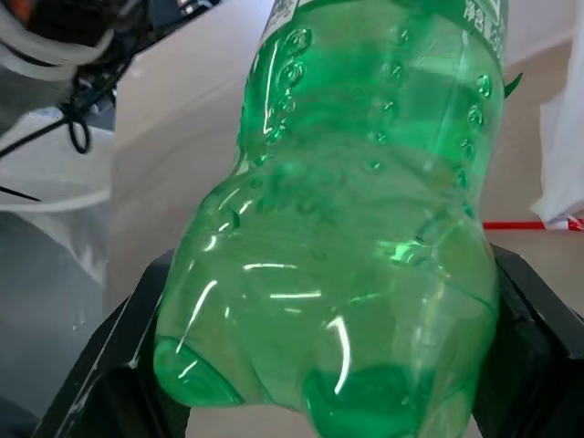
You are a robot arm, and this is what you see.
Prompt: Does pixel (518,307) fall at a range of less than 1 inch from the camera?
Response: No.

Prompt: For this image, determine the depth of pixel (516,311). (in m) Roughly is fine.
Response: I'd say 0.06 metres.

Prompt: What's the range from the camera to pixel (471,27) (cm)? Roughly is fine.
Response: 8 centimetres, roughly.

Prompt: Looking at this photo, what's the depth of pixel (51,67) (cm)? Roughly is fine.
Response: Looks like 21 centimetres.

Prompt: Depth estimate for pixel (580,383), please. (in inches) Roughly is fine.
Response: That's 2 inches.

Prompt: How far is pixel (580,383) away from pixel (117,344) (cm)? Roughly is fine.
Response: Around 8 centimetres, point to point.

